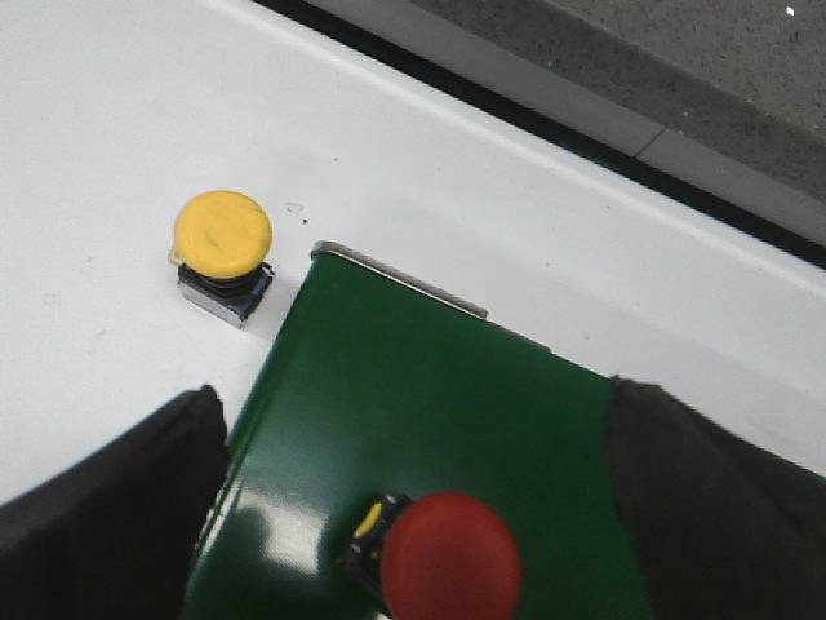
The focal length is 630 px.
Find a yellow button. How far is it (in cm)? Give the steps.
Pixel: (222, 229)
Opposite edges: (174, 235), (271, 235)
Apparent span = 271 - 174 = 97 px
True span ≈ 3.7 cm
Depth = focal length * true span / apparent span = 630 * 3.7 / 97 = 24.0 cm
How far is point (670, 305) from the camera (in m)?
0.391
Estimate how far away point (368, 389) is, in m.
0.257
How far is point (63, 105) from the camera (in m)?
0.340
